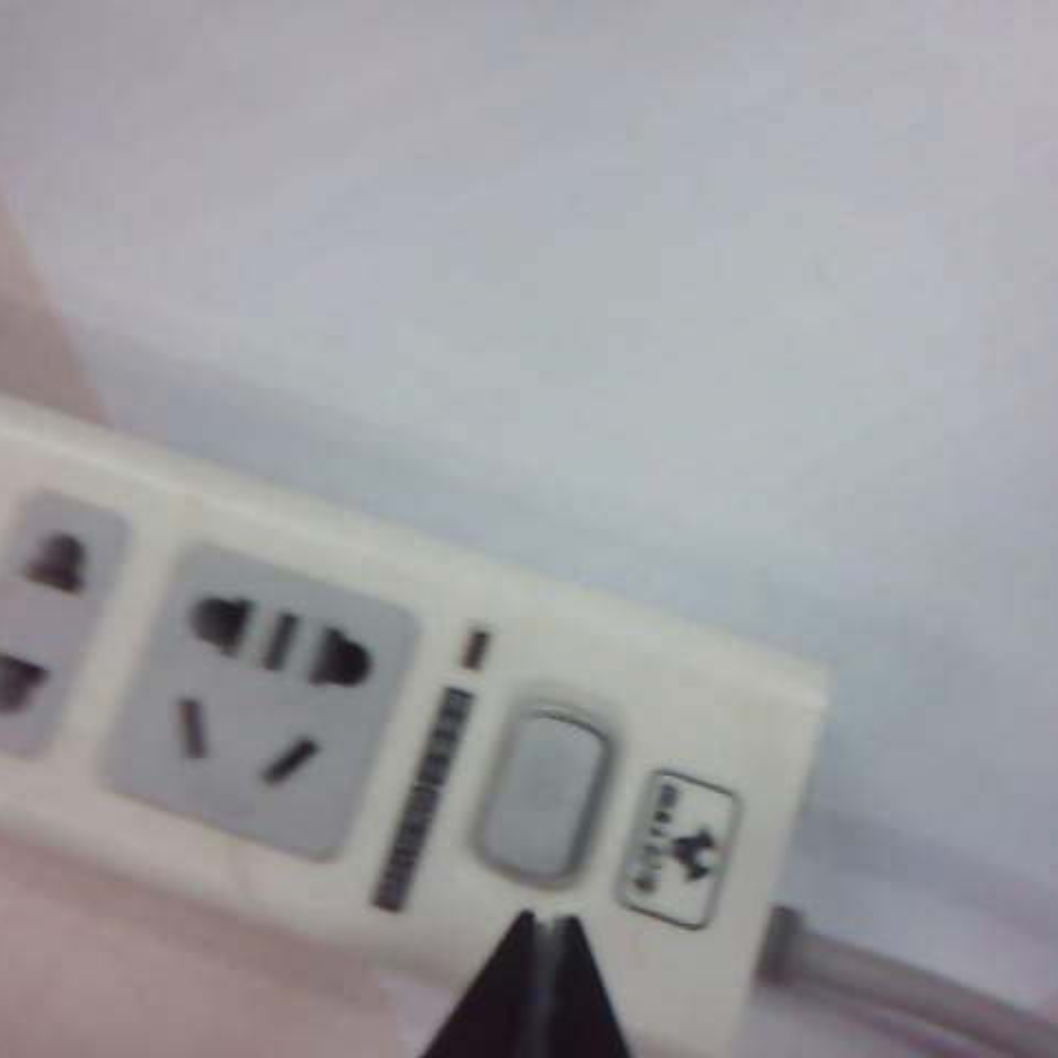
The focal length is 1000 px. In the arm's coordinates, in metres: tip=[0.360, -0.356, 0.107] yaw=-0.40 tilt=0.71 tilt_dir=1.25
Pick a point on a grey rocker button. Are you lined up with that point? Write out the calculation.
Grey rocker button: pixel (534, 796)
Where the gripper would land if lowered straight down: (588, 879)
Gap right in the picture ≈ -0.007 m
Gap up in the picture ≈ 0.010 m
Picture right, in the arm's axes = (cos(yaw), sin(yaw)) = (cos(-0.40), sin(-0.40)) = (0.921, -0.389)
Picture up, in the arm's axes = (-sin(yaw), cos(yaw)) = (0.389, 0.921)
Move = gap right * picture right + gap up * picture up = -0.007 * (0.921, -0.389) + 0.010 * (0.389, 0.921) = (-0.003, 0.012) m
Target = tip + move = (0.360, -0.356) + (-0.003, 0.012) = (0.357, -0.344) m
Length of the move = sqrt((-0.003)^2 + 0.012^2) = 0.012 m
Lined up (within 0.02 m)? 0.012 < 0.02, so yes
